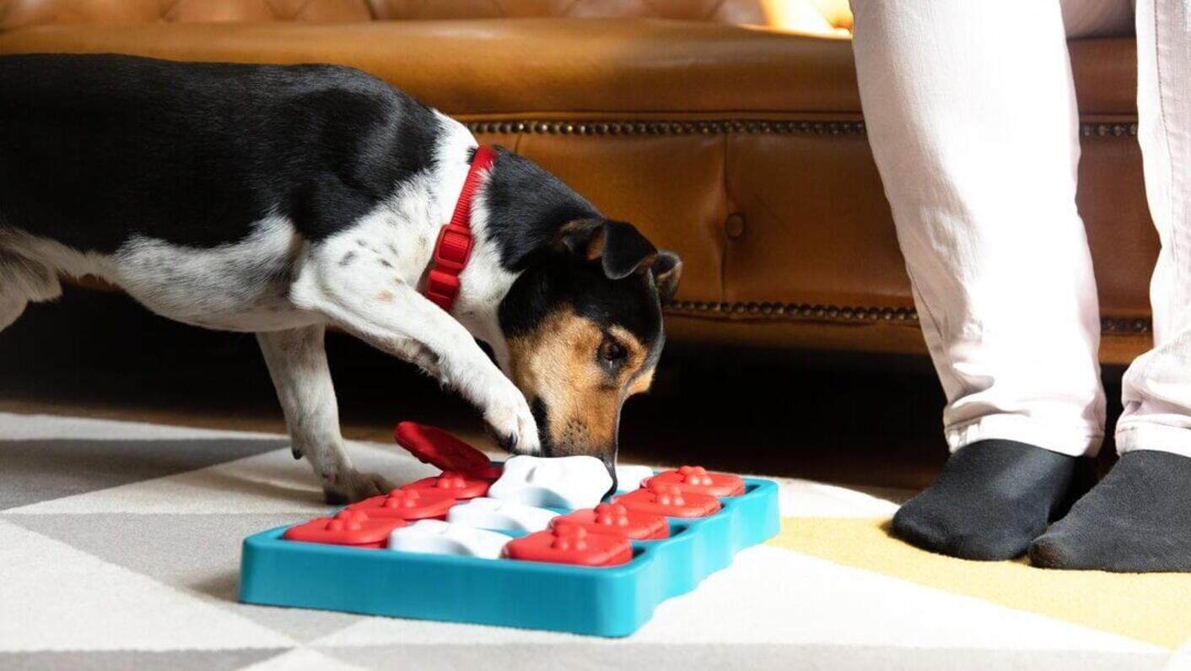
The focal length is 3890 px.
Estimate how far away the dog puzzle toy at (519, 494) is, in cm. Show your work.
Endpoints: (252, 534), (709, 575)
True size ≈ 27.5 cm
Size in the image = sqrt((709 - 252)^2 + (575 - 534)^2) = 459 px
Depth = focal length * true size / size in the image = 3890 * 27.5 / 459 = 233.1 cm
